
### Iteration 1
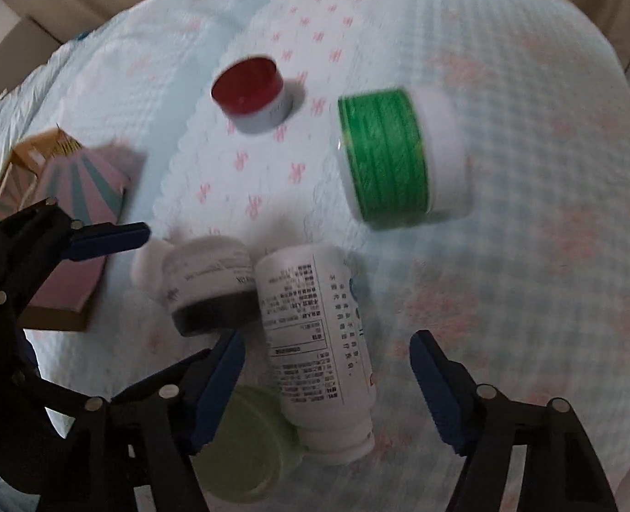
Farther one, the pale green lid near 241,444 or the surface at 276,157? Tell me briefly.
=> The surface at 276,157 is the farther one.
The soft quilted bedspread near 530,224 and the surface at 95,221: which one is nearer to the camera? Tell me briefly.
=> The soft quilted bedspread near 530,224, I think.
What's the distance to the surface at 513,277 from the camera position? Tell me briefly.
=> Estimated at 126 mm.

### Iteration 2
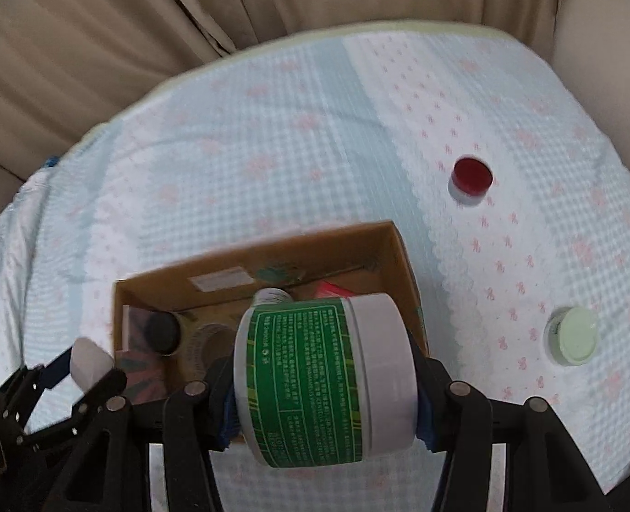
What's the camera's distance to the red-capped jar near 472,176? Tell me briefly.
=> Roughly 281 mm from the viewpoint.
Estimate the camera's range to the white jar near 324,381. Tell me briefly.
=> It's 72 mm away.

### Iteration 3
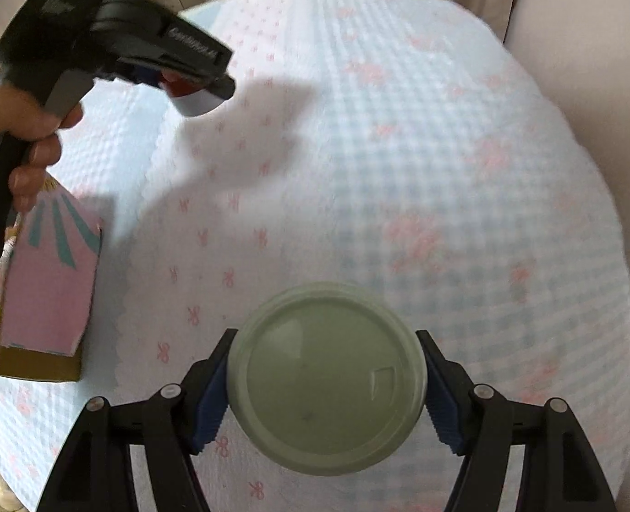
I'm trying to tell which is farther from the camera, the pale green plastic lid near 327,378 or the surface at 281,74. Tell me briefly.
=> I think the surface at 281,74.
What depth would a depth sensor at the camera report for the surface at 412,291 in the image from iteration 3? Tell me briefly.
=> Maybe 168 mm.
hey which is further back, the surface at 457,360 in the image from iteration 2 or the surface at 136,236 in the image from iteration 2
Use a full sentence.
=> It would be the surface at 136,236 in the image from iteration 2.
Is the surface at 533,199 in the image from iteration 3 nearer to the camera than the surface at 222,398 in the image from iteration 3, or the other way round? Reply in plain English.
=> Going with the surface at 222,398 in the image from iteration 3.
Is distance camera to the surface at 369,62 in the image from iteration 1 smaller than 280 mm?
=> Yes.
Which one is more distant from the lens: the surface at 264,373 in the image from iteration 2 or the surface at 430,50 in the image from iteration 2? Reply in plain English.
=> The surface at 430,50 in the image from iteration 2, I'd say.
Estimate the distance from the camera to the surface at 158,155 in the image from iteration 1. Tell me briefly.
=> 211 mm from the camera.
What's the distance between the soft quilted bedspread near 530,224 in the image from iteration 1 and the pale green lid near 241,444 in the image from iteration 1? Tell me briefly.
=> I'd say 195 mm.
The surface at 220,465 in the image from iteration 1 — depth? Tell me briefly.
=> 101 mm from the camera.
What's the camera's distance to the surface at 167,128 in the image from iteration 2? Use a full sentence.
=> The surface at 167,128 in the image from iteration 2 sits about 476 mm away.
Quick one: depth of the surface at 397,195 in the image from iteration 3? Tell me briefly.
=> 193 mm from the camera.
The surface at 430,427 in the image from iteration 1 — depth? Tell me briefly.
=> It's 119 mm away.
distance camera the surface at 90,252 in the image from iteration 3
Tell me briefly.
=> About 198 mm.
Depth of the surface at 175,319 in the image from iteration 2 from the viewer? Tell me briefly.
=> 287 mm or so.
